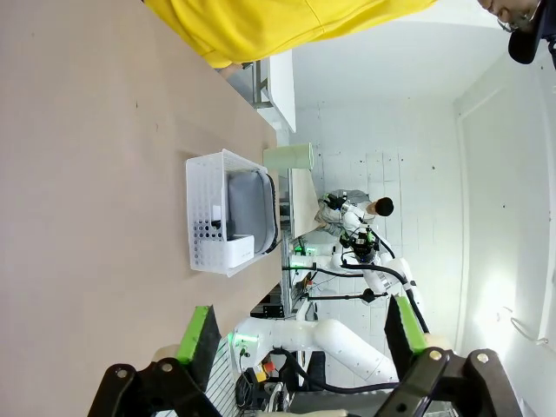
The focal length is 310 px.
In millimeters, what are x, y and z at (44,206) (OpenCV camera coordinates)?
(-231, -18, 241)

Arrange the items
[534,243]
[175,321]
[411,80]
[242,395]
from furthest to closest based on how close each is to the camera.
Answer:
[411,80] → [534,243] → [242,395] → [175,321]

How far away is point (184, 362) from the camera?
0.095m

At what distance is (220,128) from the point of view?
684 mm

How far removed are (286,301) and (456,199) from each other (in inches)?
105.43

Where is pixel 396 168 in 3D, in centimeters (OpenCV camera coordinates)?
(145.0, -72.0, 383.7)

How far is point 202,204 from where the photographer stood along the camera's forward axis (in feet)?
1.706

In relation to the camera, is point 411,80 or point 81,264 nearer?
point 81,264

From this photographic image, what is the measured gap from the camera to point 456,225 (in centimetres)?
355.5

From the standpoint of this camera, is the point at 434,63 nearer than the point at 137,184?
No

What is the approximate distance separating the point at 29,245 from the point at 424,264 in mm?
4036

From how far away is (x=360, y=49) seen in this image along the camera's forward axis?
9.011ft

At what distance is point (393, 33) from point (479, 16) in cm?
84.6

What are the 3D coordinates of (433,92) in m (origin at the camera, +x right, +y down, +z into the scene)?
(1.870, -1.652, 3.387)

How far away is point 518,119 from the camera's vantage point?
7.153 ft

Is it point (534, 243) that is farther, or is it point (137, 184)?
point (534, 243)

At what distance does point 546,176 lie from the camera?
1.859 meters

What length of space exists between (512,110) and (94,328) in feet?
10.729

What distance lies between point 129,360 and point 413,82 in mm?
3844

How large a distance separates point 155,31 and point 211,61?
0.231 m

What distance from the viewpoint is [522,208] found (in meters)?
2.272

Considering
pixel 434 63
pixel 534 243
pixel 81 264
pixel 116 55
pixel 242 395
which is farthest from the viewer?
pixel 434 63

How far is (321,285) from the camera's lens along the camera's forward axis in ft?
12.453
